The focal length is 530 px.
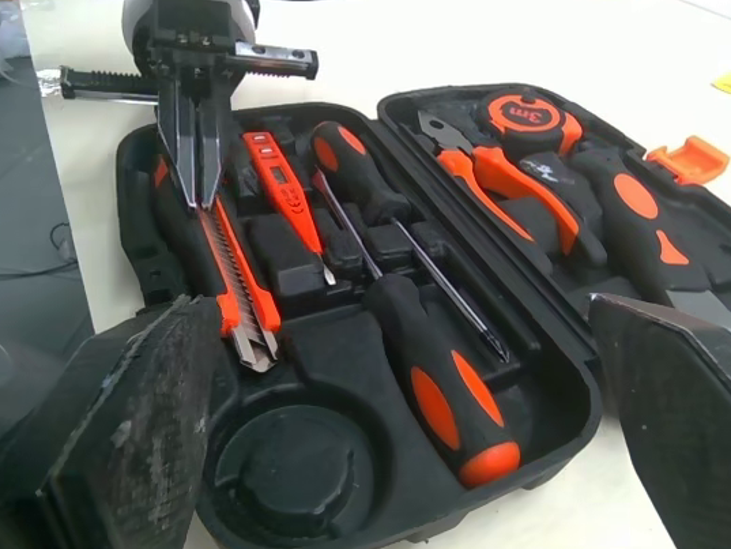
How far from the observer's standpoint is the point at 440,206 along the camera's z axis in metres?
0.264

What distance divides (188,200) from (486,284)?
0.452 feet

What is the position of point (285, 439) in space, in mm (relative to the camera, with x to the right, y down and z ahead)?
(-26, 53, 177)

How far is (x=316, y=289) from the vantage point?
0.753ft

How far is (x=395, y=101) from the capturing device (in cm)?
34.7

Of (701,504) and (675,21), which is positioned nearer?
(701,504)

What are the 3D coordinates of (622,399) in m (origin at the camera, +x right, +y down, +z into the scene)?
(0.042, 0.021, 0.089)

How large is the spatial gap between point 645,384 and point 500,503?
12.8 centimetres

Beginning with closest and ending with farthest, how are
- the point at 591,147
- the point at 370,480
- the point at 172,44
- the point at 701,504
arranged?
the point at 701,504, the point at 370,480, the point at 172,44, the point at 591,147

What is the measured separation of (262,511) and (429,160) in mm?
197

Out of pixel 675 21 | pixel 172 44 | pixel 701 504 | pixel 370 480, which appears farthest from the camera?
pixel 675 21

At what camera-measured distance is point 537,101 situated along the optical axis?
35.7cm

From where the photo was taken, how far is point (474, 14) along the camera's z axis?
1.936 feet

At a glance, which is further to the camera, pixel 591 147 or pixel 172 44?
pixel 591 147

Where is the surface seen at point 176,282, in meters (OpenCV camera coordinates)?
(-0.077, 0.003, 0.218)

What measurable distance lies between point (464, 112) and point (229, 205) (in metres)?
0.181

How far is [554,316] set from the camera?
218mm

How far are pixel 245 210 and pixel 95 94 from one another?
8.9 cm

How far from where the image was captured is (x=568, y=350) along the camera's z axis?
7.98 inches

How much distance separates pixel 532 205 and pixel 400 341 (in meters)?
0.123

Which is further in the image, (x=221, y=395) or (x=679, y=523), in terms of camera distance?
(x=221, y=395)

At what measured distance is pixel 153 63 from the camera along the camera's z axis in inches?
9.80

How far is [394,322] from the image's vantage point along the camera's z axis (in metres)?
0.210
